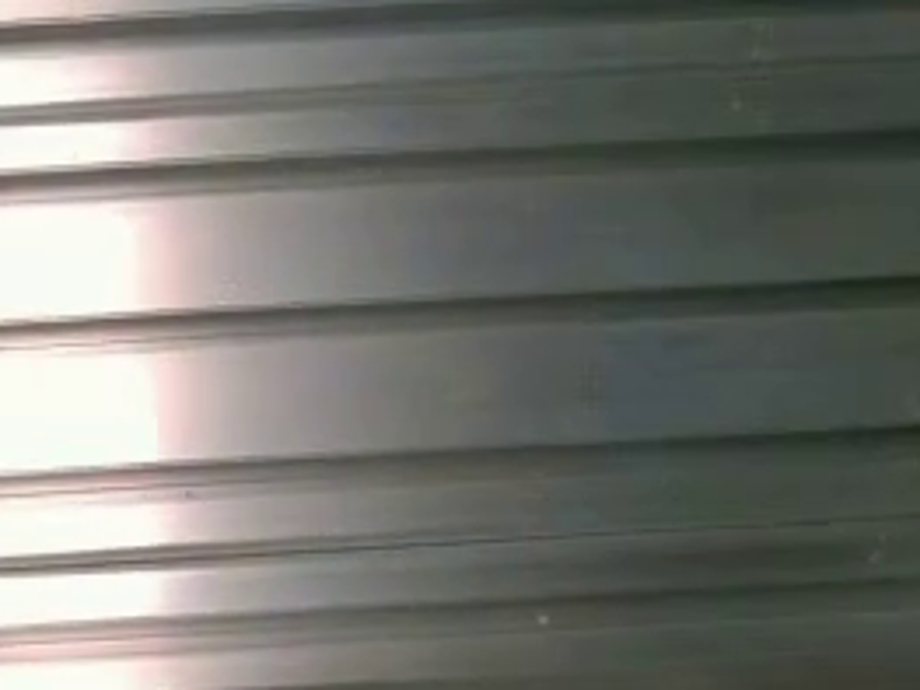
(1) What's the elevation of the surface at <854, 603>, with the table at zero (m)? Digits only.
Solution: 0.000
